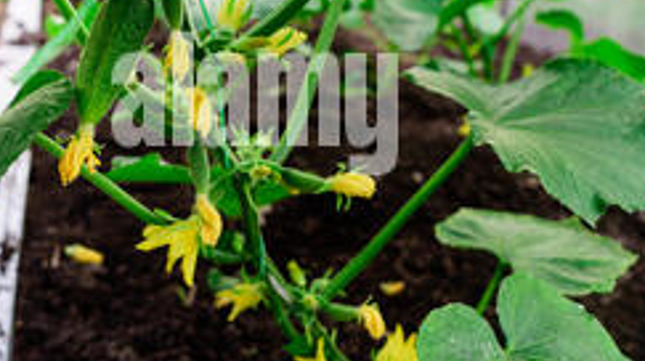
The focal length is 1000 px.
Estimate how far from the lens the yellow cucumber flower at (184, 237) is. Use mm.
I'd estimate 492 mm.

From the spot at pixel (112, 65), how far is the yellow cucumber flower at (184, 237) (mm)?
92 mm

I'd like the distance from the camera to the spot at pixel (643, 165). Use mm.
About 558 mm.

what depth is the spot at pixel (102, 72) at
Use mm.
I'd say 464 mm.

